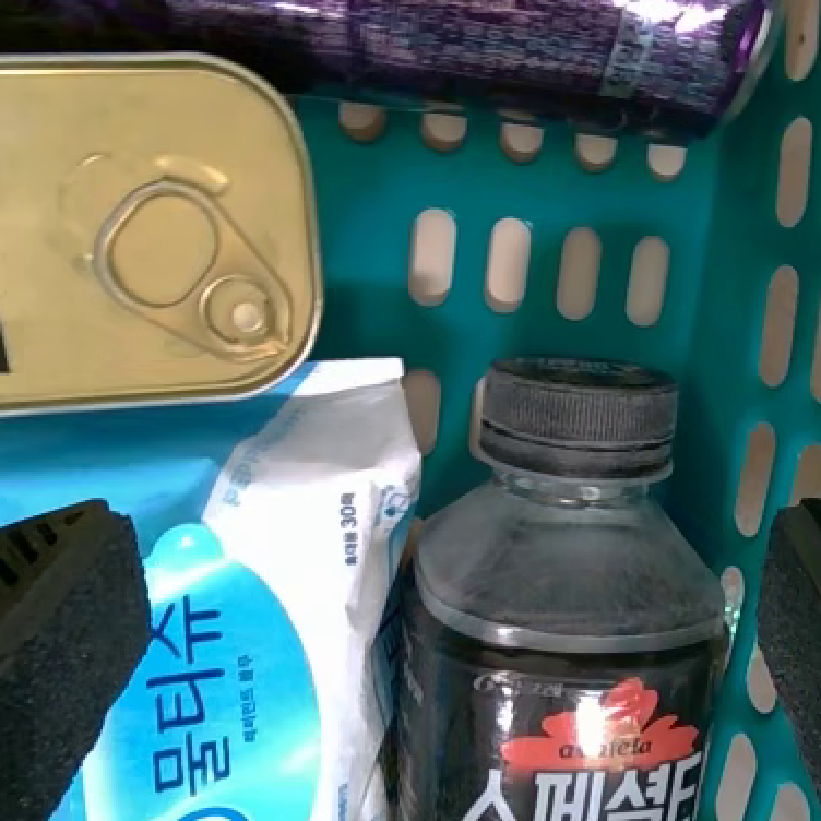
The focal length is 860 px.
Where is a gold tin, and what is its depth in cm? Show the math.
Pixel: (64, 232)
Endpoints: (64, 58), (68, 408)
Size in pixels = sqrt((68 - 64)^2 + (408 - 58)^2) = 350 px
Real size: about 5.6 cm
Distance = focal length * real size / size in pixels = 860 * 5.6 / 350 = 13.8 cm
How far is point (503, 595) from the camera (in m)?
0.17
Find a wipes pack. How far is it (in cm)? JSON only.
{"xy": [223, 806], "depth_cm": 16.4}
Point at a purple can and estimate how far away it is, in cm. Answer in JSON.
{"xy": [612, 36], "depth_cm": 14.5}
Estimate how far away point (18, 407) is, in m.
0.14
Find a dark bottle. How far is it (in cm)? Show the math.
Pixel: (564, 614)
Endpoints: (405, 669), (714, 685)
Size in pixels = sqrt((714 - 405)^2 + (685 - 669)^2) = 309 px
Real size: about 6.3 cm
Distance = focal length * real size / size in pixels = 860 * 6.3 / 309 = 17.5 cm
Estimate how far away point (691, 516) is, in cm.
21.3
